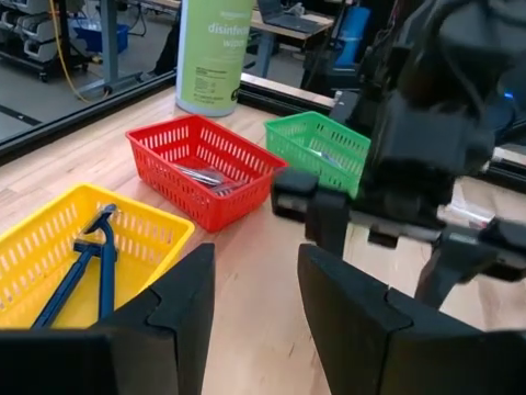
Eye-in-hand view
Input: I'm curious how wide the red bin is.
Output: 16.4 cm
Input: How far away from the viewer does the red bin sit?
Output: 46.1 cm
